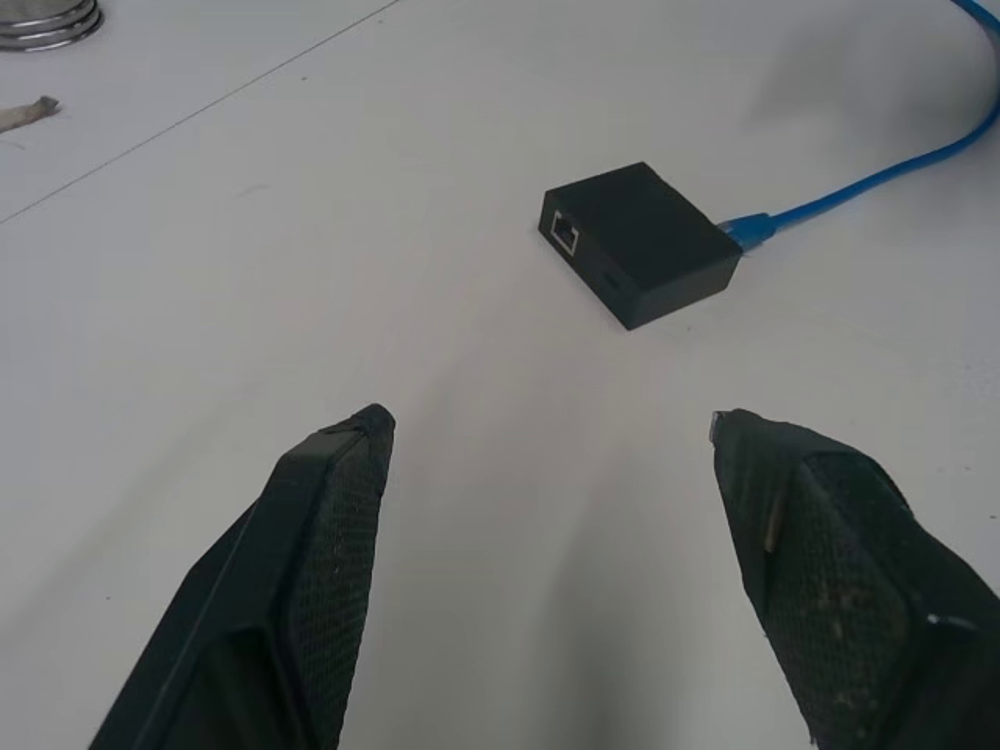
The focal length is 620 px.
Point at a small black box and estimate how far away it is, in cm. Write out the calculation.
Position in the image: (644, 249)
Edge pixels: (585, 179), (694, 300)
Size in the image = √((694 - 585)² + (300 - 179)²) = 163 px
Real size ≈ 5.8 cm
Depth = focal length × real size / size in the image = 620 × 5.8 / 163 = 22.1 cm
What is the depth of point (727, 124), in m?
0.274
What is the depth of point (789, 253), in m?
0.227
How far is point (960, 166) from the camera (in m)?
0.265
